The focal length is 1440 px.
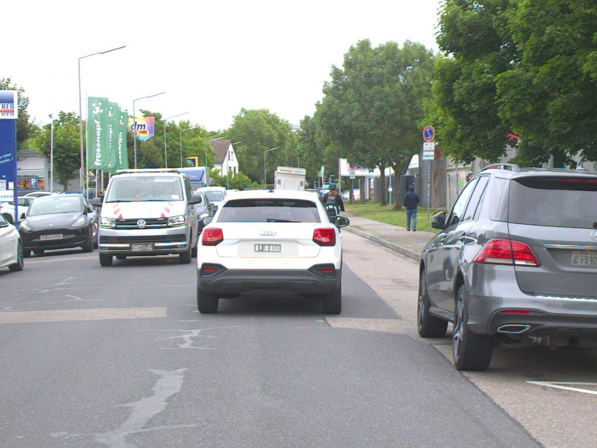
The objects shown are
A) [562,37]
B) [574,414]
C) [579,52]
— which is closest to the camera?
[574,414]

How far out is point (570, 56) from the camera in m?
33.6

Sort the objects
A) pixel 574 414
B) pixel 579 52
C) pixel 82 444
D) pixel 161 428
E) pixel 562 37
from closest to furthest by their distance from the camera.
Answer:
pixel 82 444, pixel 161 428, pixel 574 414, pixel 562 37, pixel 579 52

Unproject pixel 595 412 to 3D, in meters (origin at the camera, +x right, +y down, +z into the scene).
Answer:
(2.12, 1.34, 10.27)

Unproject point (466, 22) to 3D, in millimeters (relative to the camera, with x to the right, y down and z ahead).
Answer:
(4951, -5862, 42124)

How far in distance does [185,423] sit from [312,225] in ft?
25.0

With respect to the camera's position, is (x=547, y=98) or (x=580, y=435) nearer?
(x=580, y=435)

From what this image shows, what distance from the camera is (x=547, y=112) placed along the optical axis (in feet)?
114

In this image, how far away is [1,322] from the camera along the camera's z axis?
56.2 ft

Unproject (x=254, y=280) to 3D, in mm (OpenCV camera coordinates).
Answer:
(-511, 649, 16663)

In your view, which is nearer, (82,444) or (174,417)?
(82,444)

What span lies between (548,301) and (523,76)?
23532 mm

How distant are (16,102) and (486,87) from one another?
2669 cm

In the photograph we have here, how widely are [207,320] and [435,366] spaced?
190 inches

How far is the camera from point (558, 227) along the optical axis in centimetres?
1143

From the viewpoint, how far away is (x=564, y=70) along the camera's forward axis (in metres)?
33.4

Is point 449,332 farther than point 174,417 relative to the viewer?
Yes

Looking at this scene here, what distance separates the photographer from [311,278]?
54.8 feet

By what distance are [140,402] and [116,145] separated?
230ft

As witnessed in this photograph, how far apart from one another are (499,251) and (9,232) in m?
17.6

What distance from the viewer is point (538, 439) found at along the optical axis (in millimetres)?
9013

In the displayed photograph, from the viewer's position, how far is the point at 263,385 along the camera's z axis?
10962 mm

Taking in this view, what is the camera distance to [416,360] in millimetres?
13204
